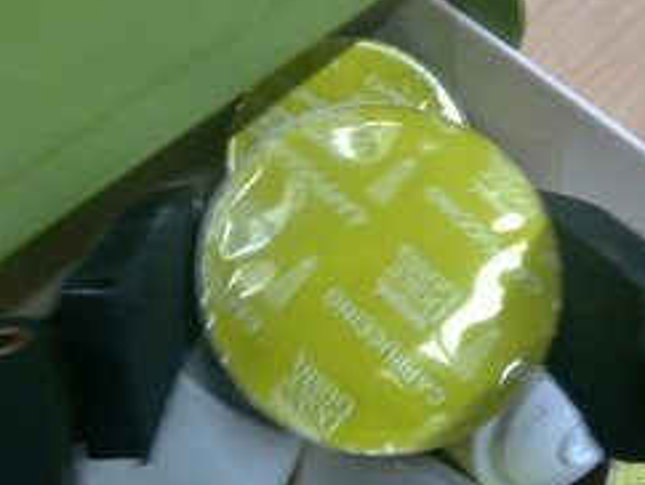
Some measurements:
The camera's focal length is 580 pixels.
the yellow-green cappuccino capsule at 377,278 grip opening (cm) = 5
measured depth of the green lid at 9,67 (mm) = 91
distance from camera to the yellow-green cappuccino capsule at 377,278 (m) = 0.08
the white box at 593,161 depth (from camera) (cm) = 11
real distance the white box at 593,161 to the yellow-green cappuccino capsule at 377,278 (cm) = 6
